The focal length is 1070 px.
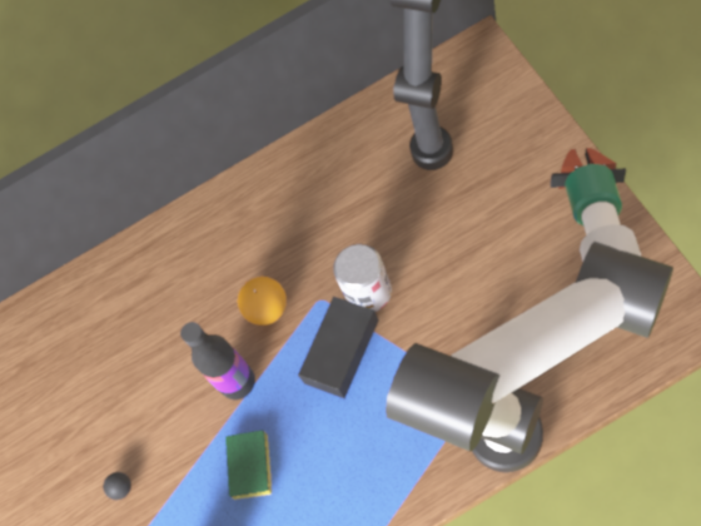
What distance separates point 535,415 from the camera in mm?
1445

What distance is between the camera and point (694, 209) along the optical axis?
239.8 cm

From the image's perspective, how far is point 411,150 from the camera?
5.791 feet

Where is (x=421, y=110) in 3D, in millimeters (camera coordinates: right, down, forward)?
(107, -231, 1635)

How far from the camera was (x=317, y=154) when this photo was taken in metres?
1.833

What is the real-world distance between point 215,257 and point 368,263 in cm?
30.8

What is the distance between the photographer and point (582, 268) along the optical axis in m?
1.176

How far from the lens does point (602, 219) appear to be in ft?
4.091

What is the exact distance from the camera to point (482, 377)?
1053 mm

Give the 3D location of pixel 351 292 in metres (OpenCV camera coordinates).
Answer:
(0.001, 0.044, 1.623)

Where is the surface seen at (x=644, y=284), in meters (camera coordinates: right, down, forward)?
(0.316, 0.024, 1.155)

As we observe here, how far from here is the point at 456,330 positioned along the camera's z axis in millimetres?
1661

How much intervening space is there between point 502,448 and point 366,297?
0.308 meters

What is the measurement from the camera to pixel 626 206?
169.1 cm

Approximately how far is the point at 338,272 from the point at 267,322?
0.509ft

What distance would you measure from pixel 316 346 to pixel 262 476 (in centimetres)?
21.1
